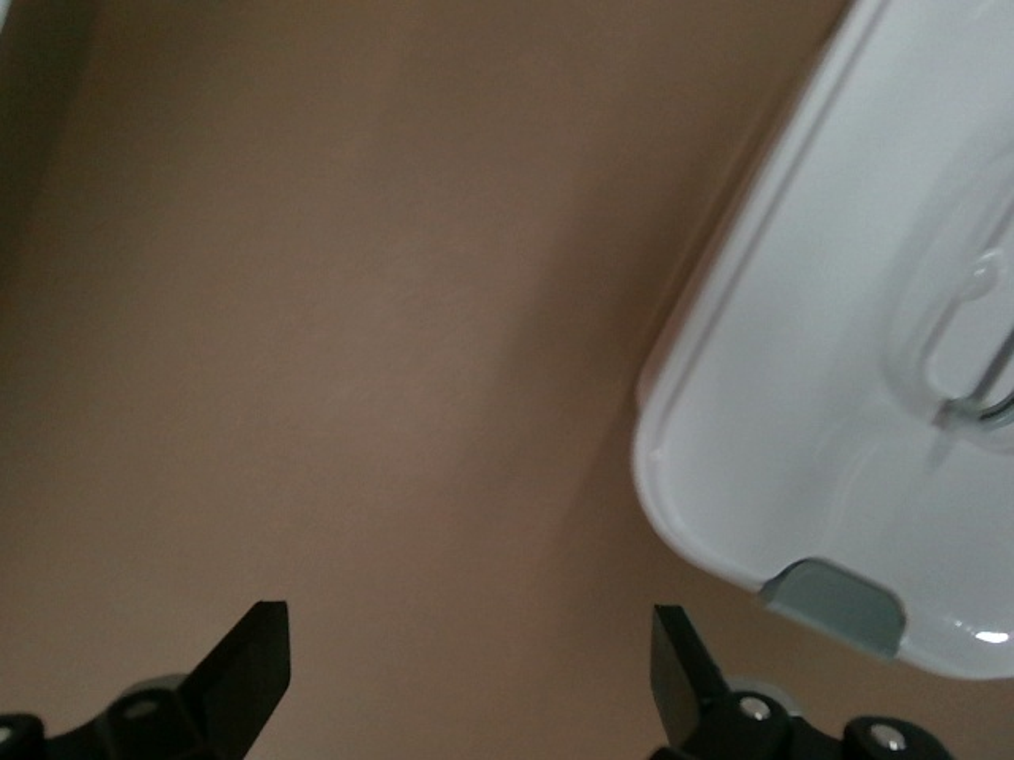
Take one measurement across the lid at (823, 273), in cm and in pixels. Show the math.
True span ≈ 24.7 cm
Endpoints: (823, 53), (823, 632)
Span in pixels = 632 − 53 = 579 px
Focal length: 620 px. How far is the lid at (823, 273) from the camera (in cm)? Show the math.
Depth = focal length × true span ÷ span in pixels = 620 × 24.7 ÷ 579 = 26.4 cm
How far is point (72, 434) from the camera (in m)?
0.374
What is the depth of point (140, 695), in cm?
10.6
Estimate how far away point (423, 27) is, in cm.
33.4
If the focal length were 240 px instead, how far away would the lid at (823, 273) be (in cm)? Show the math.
Depth = focal length × true span ÷ span in pixels = 240 × 24.7 ÷ 579 = 10.2 cm
